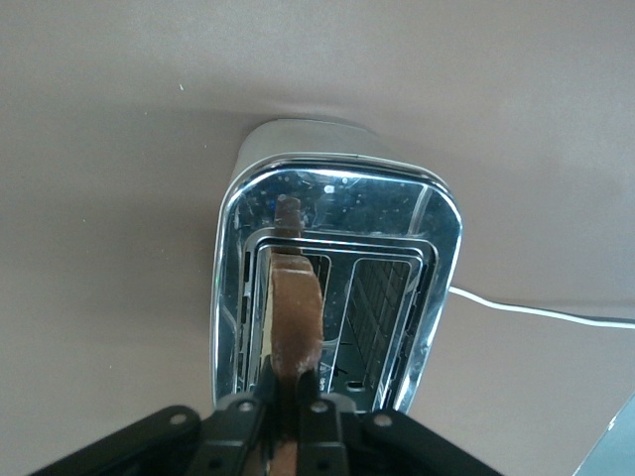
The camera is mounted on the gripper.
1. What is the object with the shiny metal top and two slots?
It is a toaster.
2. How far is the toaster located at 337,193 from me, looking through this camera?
About 21.5cm.
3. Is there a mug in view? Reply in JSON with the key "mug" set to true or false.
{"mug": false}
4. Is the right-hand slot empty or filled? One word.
Empty
